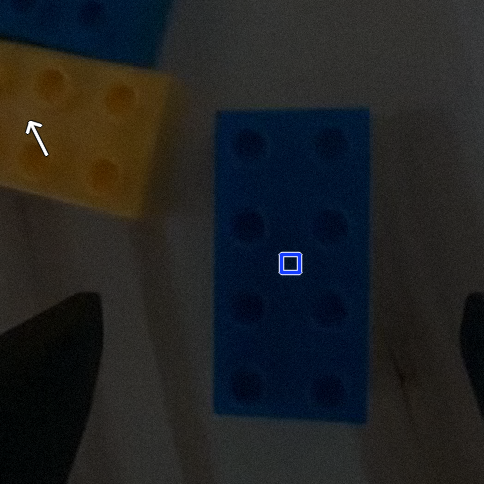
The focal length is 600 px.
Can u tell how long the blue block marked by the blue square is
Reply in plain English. The longest measurement of the blue block marked by the blue square is around 0.059 m.
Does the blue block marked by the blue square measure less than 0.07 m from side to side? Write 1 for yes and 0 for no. 1
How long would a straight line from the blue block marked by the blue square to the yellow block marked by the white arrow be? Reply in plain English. The blue block marked by the blue square and the yellow block marked by the white arrow sit about 0.062 m from each other.
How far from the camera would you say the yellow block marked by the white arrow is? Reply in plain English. From the viewpoint of this photo, the yellow block marked by the white arrow is 0.125 m away.
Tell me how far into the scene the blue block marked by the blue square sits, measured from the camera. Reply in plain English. From the lens, the blue block marked by the blue square is about 0.114 m away.
